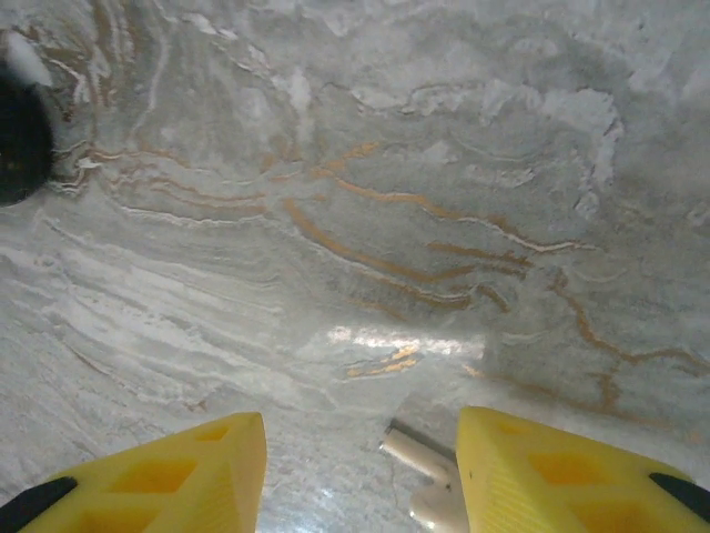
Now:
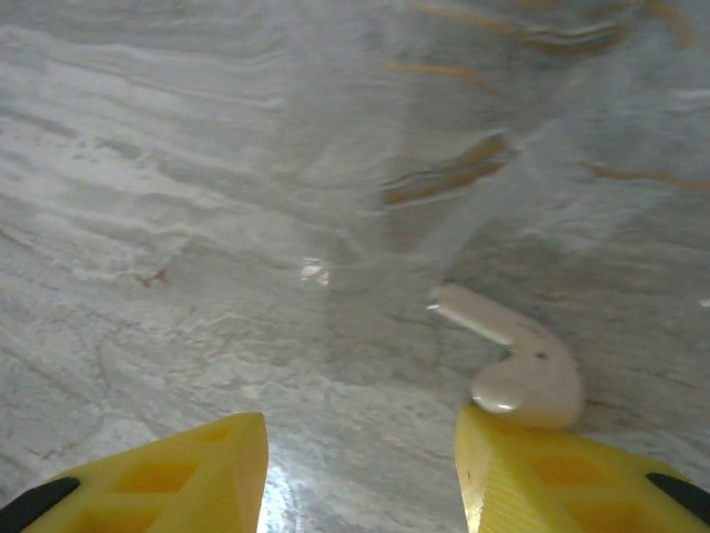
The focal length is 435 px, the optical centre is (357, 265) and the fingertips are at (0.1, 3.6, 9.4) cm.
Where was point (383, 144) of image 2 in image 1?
[343, 342]
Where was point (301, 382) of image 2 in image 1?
[301, 487]
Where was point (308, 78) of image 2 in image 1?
[297, 299]
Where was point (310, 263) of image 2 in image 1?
[303, 407]
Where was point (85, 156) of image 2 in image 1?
[153, 323]
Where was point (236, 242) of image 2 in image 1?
[254, 388]
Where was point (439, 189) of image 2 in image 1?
[380, 371]
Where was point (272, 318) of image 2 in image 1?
[279, 440]
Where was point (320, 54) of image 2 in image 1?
[302, 287]
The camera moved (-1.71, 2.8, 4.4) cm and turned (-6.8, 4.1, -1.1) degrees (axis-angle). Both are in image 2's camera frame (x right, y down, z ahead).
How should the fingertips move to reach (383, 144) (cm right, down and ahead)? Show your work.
In image 1: (343, 342)
Lens distortion: small
With the camera's turn undone = (343, 342) rotated by (6.8, -4.1, 1.1) degrees = (311, 289)
Shift in y = 289 − 144 = 145 px
Pixels from centre = 289 − 265 = 24 px
Depth = (focal length × move down − pixels from centre × move ahead) ÷ shift = (435 × 2.8 − 24 × 4.4) ÷ 145 = (1218 − 105.6) ÷ 145 = 1112.4 ÷ 145 = 7.7 cm
Right of the camera = (x − centre x) × depth ÷ focal length = (383 − 357) × 7.7 ÷ 435 = 0.5 cm
Down from the camera = (y − centre y) × depth ÷ focal length = (144 − 265) × 7.7 ÷ 435 = -2.1 cm
Offset = (right, down, depth) − fingertips = (0.5, -2.1, 7.7) − (0.1, 3.6, 9.4) = (0.4, -5.7, -1.7) cm
Between the fingers? no
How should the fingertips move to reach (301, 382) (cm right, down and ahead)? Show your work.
In image 1: (301, 487)
Lens distortion: small
With the camera's turn undone = (301, 487) rotated by (6.8, -4.1, 1.1) degrees = (269, 426)
Shift in y = 426 − 382 = 44 px
Pixels from centre = 426 − 265 = 161 px
Depth = (focal length × move down − pixels from centre × move ahead) ÷ shift = (435 × 2.8 − 161 × 4.4) ÷ 44 = (1218 − 708.4) ÷ 44 = 509.6 ÷ 44 = 11.6 cm
Right of the camera = (x − centre x) × depth ÷ focal length = (301 − 357) × 11.6 ÷ 435 = -1.5 cm
Down from the camera = (y − centre y) × depth ÷ focal length = (382 − 265) × 11.6 ÷ 435 = 3.1 cm
Offset = (right, down, depth) − fingertips = (-1.5, 3.1, 11.6) − (0.1, 3.6, 9.4) = (-1.6, -0.5, 2.2) cm
Between the fingers? no
